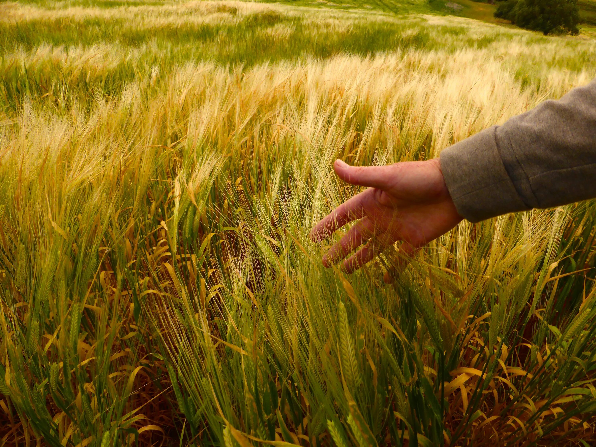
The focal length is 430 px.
Query: The sleeve cuff less wide than 5.3 centimeters?
[A] Yes
[B] No
Result: [B]
Query: What's the depth of the sleeve cuff in this frame?
[A] 53 centimeters
[B] 206 centimeters
[C] 105 centimeters
Result: [A]
